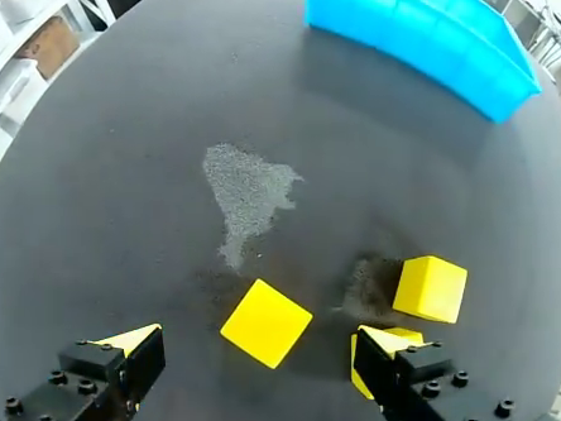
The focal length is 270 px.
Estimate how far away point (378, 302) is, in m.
0.140
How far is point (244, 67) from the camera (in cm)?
17.9
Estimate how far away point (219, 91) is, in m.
0.173
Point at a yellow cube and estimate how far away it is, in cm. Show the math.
Pixel: (268, 323)
Edge pixels: (237, 305), (295, 344)
Apparent size = √((295 − 237)² + (344 − 305)²) = 70 px
Physical size ≈ 3.1 cm
Depth = focal length × physical size ÷ apparent size = 270 × 3.1 ÷ 70 = 12.0 cm
